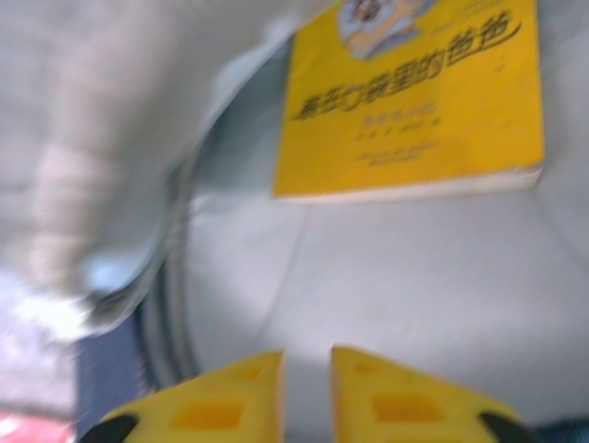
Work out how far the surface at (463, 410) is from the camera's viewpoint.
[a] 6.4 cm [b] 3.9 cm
a
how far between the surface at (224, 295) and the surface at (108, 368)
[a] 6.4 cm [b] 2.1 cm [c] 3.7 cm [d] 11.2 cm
d
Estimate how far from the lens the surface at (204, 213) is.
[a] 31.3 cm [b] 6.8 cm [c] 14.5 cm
a
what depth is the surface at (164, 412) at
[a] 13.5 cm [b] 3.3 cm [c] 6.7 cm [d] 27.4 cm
c
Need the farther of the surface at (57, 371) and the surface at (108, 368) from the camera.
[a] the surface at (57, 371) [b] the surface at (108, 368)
a
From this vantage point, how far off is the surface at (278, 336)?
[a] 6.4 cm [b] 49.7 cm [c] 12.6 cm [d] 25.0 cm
d
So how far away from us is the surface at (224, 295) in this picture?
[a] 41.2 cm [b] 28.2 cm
b
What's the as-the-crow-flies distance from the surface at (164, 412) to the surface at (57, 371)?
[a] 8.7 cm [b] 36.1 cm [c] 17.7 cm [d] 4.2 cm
b
